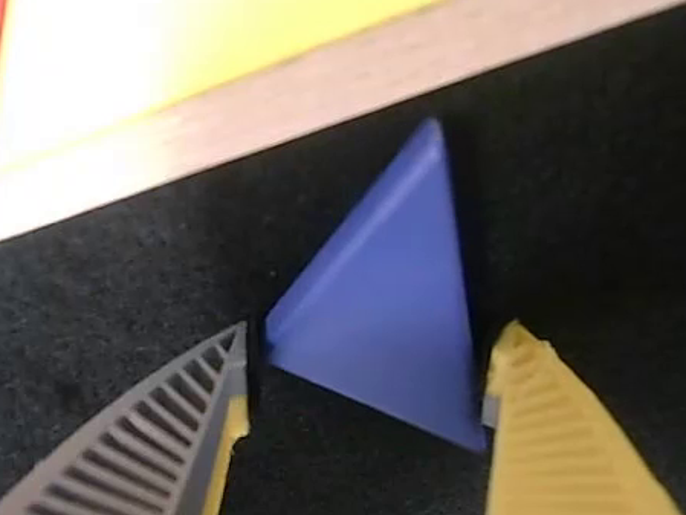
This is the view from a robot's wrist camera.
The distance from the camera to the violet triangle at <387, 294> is 106 mm.
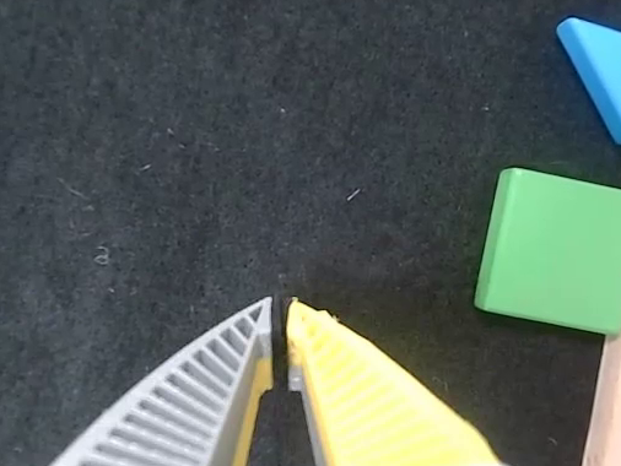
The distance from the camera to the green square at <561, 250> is 136 mm.
